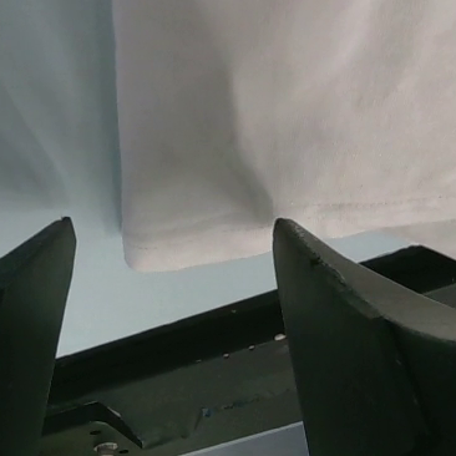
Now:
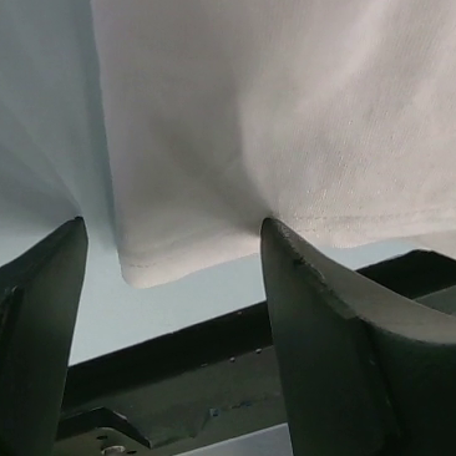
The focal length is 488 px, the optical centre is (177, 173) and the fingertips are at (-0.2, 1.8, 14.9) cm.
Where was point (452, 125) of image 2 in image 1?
[434, 113]
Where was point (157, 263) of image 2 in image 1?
[159, 247]
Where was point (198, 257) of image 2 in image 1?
[196, 249]
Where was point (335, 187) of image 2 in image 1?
[328, 174]
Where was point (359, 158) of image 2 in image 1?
[350, 145]
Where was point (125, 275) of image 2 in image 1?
[127, 258]
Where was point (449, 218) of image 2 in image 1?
[434, 208]
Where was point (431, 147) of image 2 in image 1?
[416, 134]
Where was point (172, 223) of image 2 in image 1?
[172, 205]
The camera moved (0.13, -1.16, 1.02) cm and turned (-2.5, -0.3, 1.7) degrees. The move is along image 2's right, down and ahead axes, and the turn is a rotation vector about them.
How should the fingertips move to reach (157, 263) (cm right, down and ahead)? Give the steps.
Same point in image 1: (159, 247)
Lens distortion: small
Without the rotation = (159, 247) rotated by (2.5, 0.3, -1.7) degrees = (164, 226)
Disparity in y = 226 − 263 = -37 px
Pixels from centre = 226 − 173 = 53 px
Depth = (focal length × move down − pixels from centre × move ahead) ÷ disparity = (488 × (-1.16) − 53 × 1.02) ÷ (-37) = (-566.08 − 54.06) ÷ (-37) = -620.14 ÷ (-37) = 16.8 cm
Right of the camera = (x − centre x) × depth ÷ focal length = (157 − 177) × 16.8 ÷ 488 = -0.7 cm
Down from the camera = (y − centre y) × depth ÷ focal length = (263 − 173) × 16.8 ÷ 488 = 3.1 cm
Offset = (right, down, depth) − fingertips = (-0.7, 3.1, 16.8) − (-0.2, 1.8, 14.9) = (-0.5, 1.3, 1.9) cm
Would closing now pinch that exact spot? no
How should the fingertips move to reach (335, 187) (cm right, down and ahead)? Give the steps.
Same point in image 1: (328, 174)
Lens distortion: small
Without the rotation = (328, 174) rotated by (2.5, 0.3, -1.7) degrees = (331, 148)
Disparity in y = 148 − 187 = -39 px
Pixels from centre = 148 − 173 = -25 px
Depth = (focal length × move down − pixels from centre × move ahead) ÷ disparity = (488 × (-1.16) − (-25) × 1.02) ÷ (-39) = (-566.08 − (-25.5)) ÷ (-39) = -540.58 ÷ (-39) = 13.9 cm
Right of the camera = (x − centre x) × depth ÷ focal length = (335 − 177) × 13.9 ÷ 488 = 4.5 cm
Down from the camera = (y − centre y) × depth ÷ focal length = (187 − 173) × 13.9 ÷ 488 = 0.4 cm
Offset = (right, down, depth) − fingertips = (4.5, 0.4, 13.9) − (-0.2, 1.8, 14.9) = (4.7, -1.4, -1.0) cm
Would closing now pinch that exact spot? maybe
